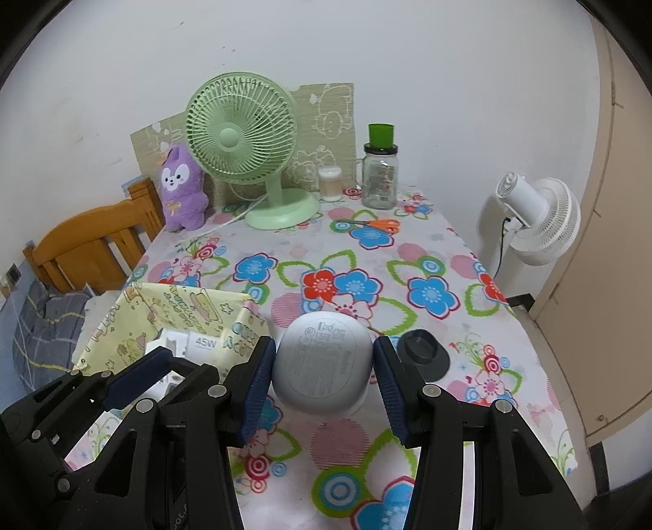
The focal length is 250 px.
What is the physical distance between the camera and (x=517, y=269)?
0.928m

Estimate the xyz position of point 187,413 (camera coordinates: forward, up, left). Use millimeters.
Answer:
(67, -46, 47)

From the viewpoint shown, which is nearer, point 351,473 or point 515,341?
point 351,473

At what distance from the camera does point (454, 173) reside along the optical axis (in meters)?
0.617

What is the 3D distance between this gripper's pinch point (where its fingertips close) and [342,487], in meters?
0.164

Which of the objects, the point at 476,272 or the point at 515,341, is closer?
the point at 515,341

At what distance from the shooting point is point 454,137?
21.30 inches

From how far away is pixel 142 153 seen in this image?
0.489 metres

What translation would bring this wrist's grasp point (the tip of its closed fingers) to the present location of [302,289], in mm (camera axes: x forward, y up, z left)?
(241, 22, 32)

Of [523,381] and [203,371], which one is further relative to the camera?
[523,381]

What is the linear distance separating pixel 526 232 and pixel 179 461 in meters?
0.824

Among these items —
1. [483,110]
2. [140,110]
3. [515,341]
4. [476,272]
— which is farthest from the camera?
[483,110]

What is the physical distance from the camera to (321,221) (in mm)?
509

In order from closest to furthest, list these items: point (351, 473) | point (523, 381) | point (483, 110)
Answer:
point (351, 473) < point (523, 381) < point (483, 110)

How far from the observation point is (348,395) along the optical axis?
0.317 feet

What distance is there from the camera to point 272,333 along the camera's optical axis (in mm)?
316

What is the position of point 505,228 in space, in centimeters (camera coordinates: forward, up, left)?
(57.3, 14.7, -52.2)

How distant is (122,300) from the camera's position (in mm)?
246

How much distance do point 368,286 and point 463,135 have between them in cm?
55.0

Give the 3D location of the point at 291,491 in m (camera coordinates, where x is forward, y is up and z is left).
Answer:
(0.173, -0.200, 0.030)

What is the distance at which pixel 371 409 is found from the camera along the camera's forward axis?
0.764ft

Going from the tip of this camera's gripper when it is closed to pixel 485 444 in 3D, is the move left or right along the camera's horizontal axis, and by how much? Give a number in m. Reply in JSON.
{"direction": "right", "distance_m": 0.052}

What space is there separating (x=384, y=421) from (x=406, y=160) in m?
0.615

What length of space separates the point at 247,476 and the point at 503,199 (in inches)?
30.76

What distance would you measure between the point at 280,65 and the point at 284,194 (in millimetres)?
325

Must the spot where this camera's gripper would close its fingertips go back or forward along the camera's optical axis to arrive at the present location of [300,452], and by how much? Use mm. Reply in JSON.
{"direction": "forward", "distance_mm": 75}

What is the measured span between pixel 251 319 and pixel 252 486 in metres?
0.172
